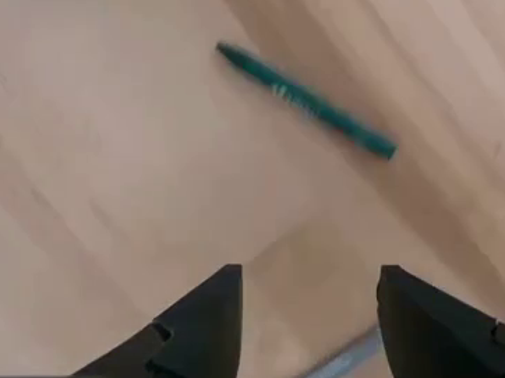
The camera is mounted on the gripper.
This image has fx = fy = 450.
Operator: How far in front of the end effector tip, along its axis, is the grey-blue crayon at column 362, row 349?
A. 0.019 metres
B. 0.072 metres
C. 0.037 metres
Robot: B
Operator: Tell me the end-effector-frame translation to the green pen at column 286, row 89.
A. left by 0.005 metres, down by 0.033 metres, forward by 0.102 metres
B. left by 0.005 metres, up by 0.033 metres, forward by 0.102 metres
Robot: B
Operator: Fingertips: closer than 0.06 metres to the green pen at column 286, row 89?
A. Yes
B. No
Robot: B
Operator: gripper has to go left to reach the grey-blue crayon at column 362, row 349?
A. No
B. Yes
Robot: A
